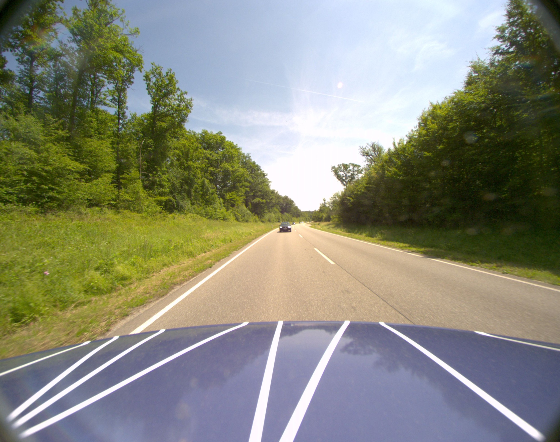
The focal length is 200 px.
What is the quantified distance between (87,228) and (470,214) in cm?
2346

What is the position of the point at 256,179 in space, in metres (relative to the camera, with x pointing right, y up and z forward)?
(-8.45, 15.43, 68.92)

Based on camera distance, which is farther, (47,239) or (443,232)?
(443,232)

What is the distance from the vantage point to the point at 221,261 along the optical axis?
8.64m

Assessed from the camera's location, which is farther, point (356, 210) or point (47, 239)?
point (356, 210)

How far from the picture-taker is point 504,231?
1128 centimetres

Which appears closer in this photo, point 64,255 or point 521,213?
point 64,255

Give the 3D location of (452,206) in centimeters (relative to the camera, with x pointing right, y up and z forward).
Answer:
(1285, 127, 1471)

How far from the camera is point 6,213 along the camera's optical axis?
7702mm

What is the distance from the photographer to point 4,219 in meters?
7.27

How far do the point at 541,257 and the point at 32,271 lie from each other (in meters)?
15.4

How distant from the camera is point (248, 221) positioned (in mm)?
49925

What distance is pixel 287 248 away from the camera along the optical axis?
11.9m

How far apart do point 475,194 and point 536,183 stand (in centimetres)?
379

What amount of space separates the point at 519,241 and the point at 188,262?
14.3m

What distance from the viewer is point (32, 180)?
27.5ft

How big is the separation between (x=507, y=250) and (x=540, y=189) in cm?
707

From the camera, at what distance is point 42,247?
633 cm

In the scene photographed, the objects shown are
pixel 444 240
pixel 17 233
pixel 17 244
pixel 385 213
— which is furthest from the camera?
pixel 385 213

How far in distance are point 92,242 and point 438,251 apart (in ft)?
52.7

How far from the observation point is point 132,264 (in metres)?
7.52

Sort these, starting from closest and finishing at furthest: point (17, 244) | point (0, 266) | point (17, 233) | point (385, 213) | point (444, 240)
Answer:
point (0, 266) → point (17, 244) → point (17, 233) → point (444, 240) → point (385, 213)

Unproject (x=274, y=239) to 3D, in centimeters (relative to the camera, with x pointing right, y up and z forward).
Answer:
(-62, -151, 1795)
